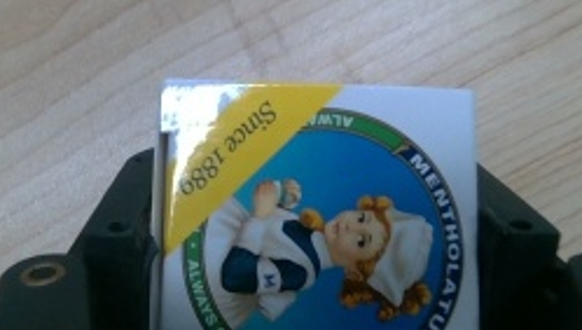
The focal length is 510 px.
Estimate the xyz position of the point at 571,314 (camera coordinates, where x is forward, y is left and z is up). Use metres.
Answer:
(0.068, -0.035, -0.019)

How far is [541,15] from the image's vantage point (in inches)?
5.57

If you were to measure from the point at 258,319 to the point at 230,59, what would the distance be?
0.267ft

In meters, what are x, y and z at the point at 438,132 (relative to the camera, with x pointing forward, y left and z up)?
(0.075, -0.021, 0.005)

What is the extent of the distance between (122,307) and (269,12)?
0.09 m

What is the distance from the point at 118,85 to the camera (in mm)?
130

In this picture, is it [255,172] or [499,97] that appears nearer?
[255,172]

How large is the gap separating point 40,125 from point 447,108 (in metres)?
0.10

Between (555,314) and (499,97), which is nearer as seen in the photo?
(555,314)

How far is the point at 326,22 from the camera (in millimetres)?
136

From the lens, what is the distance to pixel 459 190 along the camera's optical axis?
75 millimetres

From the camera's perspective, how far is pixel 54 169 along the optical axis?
127 mm

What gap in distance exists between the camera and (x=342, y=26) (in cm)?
13.7

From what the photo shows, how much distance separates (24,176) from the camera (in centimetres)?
12.6

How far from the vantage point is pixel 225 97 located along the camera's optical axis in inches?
2.83

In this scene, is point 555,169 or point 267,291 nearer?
point 267,291

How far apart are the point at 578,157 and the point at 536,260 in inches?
3.01

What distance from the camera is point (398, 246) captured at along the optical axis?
7.3cm

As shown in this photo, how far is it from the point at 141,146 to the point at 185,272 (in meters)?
0.07

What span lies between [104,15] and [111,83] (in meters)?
0.02

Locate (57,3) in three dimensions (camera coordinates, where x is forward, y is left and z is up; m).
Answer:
(0.131, 0.064, 0.044)
